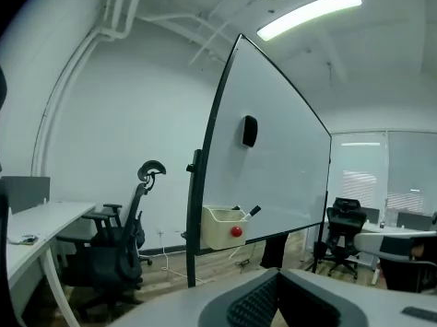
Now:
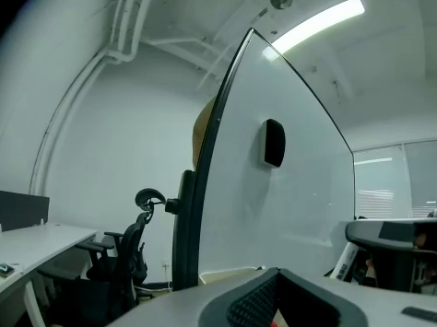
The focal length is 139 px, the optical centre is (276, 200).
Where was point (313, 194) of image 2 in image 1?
[281, 167]
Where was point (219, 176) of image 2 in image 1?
[215, 152]
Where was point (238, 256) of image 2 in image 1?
[224, 199]
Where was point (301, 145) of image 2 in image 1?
[273, 131]
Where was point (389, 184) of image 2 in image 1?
[369, 167]
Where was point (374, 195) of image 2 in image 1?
[354, 176]
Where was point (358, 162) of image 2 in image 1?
[343, 144]
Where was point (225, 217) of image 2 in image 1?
[218, 175]
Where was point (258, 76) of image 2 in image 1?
[242, 81]
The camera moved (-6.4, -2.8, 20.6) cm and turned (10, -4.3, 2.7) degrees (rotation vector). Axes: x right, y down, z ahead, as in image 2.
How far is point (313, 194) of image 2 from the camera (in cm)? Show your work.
Match in image 1: (281, 167)
Lens distortion: small
Without the rotation = (281, 167) rotated by (-10, 4.3, -2.7) degrees = (290, 191)
Parallax in x = 290 − 313 = -23 px
Pixels from centre = 290 − 276 = 14 px
Depth = (focal length × move right − pixels from centre × move ahead) / parallax = (139 × (-6.4) − 14 × 20.6) / (-23) = (-889.6 − 288.4) / (-23) = -1178 / (-23) = 51.2 cm
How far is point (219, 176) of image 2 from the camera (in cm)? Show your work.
Match in image 1: (215, 152)
Lens distortion: small
Without the rotation = (215, 152) rotated by (-10, 4.3, -2.7) degrees = (228, 181)
Parallax in x = 228 − 219 = 9 px, too small to triangulate
Estimated depth ≈ 24.0 cm
